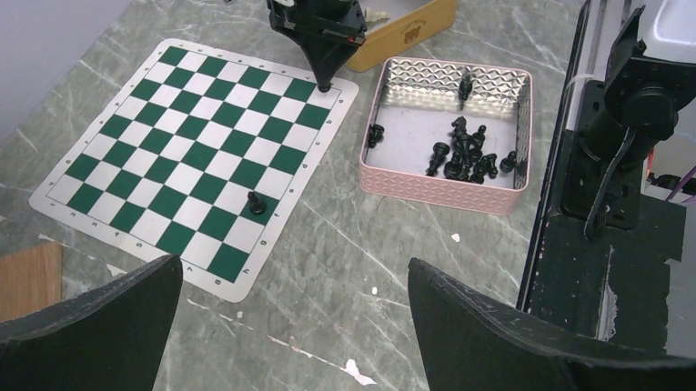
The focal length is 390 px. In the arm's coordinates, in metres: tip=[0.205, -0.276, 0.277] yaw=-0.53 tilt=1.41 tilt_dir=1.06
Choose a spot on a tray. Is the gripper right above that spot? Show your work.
Tray: at (416, 106)
Where the gripper would land: (336, 375)
Error right in the picture: about 0.114 m
Error up in the picture: about 0.322 m
Picture right, in the arm's axes = (cos(yaw), sin(yaw)) = (cos(-0.53), sin(-0.53)) = (0.863, -0.506)
Picture up, in the arm's axes = (-sin(yaw), cos(yaw)) = (0.506, 0.863)
Move = error right * picture right + error up * picture up = 0.114 * (0.863, -0.506) + 0.322 * (0.506, 0.863) = (0.261, 0.220) m
New position = tip + move = (0.205, -0.276) + (0.261, 0.220) = (0.466, -0.056) m
Length of the move = sqrt(0.261^2 + 0.220^2) = 0.341 m
Lined up (within 0.02 m)? 0.341 >= 0.02, so no
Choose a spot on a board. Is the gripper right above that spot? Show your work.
Board: at (215, 127)
Where the gripper would land: (336, 375)
Error right in the picture: about -0.154 m
Error up in the picture: about 0.314 m
Picture right, in the arm's axes = (cos(yaw), sin(yaw)) = (cos(-0.53), sin(-0.53)) = (0.863, -0.506)
Picture up, in the arm's axes = (-sin(yaw), cos(yaw)) = (0.506, 0.863)
Move = error right * picture right + error up * picture up = -0.154 * (0.863, -0.506) + 0.314 * (0.506, 0.863) = (0.026, 0.349) m
New position = tip + move = (0.205, -0.276) + (0.026, 0.349) = (0.231, 0.073) m
Length of the move = sqrt(0.026^2 + 0.349^2) = 0.350 m
Lined up (within 0.02 m)? 0.350 >= 0.02, so no
